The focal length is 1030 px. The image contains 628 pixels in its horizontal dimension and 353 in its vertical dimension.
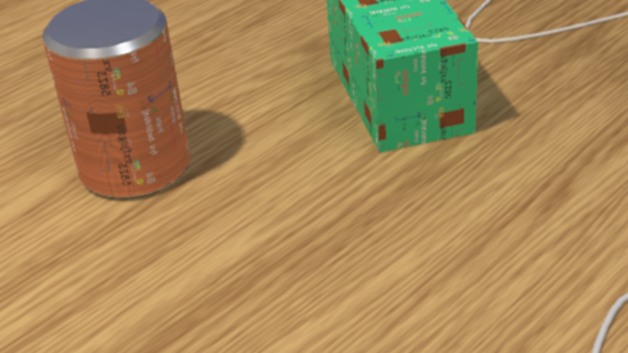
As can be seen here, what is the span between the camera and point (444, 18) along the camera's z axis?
2.235 ft

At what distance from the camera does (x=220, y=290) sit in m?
0.591

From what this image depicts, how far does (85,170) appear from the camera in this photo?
0.660 m

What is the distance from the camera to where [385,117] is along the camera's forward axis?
26.43 inches

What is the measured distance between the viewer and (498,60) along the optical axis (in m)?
0.772

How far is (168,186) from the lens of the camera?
67.1 centimetres

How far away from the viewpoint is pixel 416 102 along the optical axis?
0.671 meters

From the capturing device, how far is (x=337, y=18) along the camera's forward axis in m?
0.731
